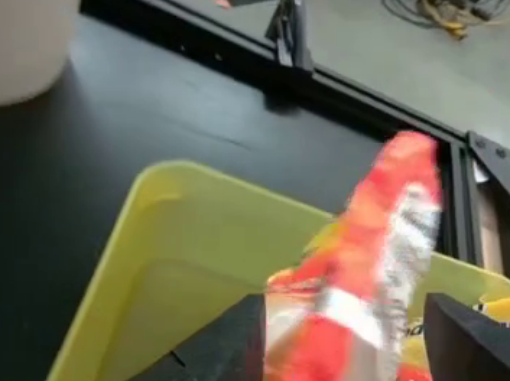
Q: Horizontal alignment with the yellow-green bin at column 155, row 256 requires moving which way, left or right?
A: left
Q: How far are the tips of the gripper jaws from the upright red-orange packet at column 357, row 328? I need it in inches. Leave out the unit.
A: 0.2
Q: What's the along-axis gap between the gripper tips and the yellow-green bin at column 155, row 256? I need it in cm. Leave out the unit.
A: 11.1
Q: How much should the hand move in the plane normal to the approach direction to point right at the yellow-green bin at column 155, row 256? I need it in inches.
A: 3.4 left / 1.2 down
